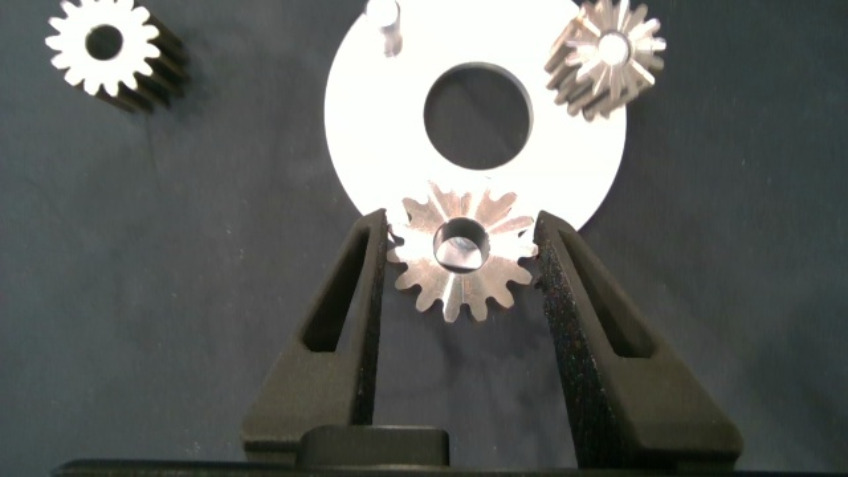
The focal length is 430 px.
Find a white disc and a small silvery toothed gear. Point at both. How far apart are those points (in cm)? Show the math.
White disc: pixel (496, 33), depth: about 19.1 cm
Small silvery toothed gear: pixel (122, 57), depth: about 16.5 cm
Difference across the image: about 15.0 cm
Depth difference = 19.1 - 16.5 = 2.6 cm
Total distance = sqrt(difference across the image^2 + depth difference^2) = sqrt(15.0^2 + 2.6^2) = 15.2 cm
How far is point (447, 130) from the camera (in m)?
0.195
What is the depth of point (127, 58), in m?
0.165
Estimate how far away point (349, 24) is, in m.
0.194
